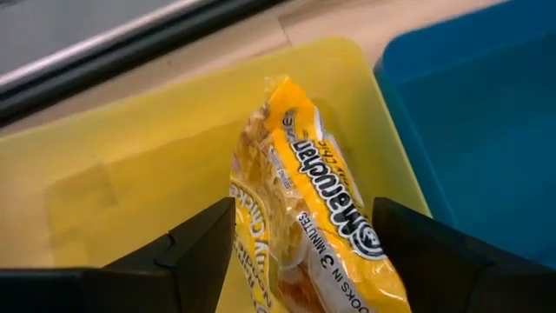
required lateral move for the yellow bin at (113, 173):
left
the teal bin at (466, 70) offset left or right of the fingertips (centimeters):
14.3 to the right
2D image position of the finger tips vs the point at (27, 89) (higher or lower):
lower
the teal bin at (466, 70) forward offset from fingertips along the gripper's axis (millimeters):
146
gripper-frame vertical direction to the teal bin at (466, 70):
up
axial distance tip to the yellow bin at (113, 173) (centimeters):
10.3
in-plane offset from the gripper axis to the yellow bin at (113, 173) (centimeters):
14.0 to the left / 2.9 down
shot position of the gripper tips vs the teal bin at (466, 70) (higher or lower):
lower
